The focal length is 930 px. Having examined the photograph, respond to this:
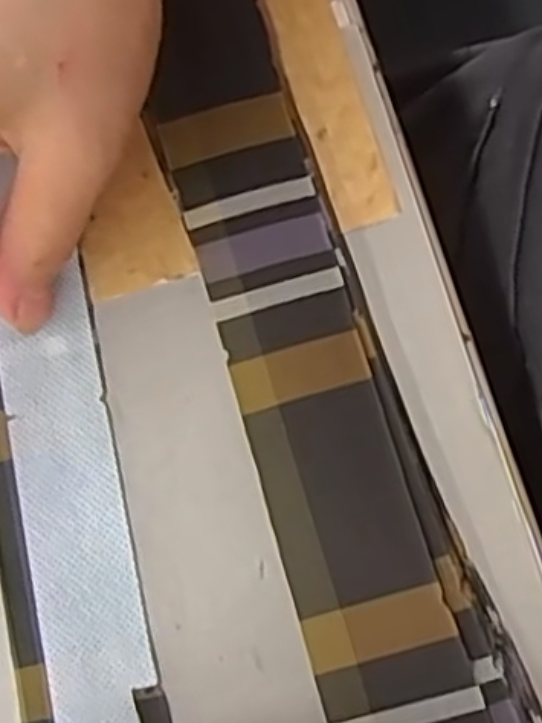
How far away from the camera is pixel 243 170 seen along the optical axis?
0.840 ft

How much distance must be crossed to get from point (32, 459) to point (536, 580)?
0.440 ft

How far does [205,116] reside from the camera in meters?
0.26

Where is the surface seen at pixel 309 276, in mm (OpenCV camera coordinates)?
(10, -22, 249)

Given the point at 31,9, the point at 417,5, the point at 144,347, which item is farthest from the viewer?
the point at 417,5

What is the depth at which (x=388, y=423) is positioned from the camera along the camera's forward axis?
239 mm

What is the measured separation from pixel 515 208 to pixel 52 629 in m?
0.22

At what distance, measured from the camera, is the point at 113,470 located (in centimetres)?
24.2

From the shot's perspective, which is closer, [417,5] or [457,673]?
[457,673]

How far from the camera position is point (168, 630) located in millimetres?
232

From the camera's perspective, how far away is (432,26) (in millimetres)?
1203

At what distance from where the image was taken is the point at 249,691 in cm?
22.7

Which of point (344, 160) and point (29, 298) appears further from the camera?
point (344, 160)

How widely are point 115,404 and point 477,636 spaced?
0.11 meters

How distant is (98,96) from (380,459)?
0.11 meters

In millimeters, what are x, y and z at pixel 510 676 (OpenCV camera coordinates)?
(58, 76, 222)

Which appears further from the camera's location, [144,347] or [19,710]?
[144,347]

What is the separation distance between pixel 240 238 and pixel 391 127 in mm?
56

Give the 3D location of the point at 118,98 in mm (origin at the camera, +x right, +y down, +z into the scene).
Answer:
(-34, -57, 208)

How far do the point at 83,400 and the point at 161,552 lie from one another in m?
0.05

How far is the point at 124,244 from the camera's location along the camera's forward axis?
0.849 ft

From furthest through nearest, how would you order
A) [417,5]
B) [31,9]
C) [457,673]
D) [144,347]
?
[417,5], [144,347], [457,673], [31,9]

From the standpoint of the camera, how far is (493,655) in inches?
8.77
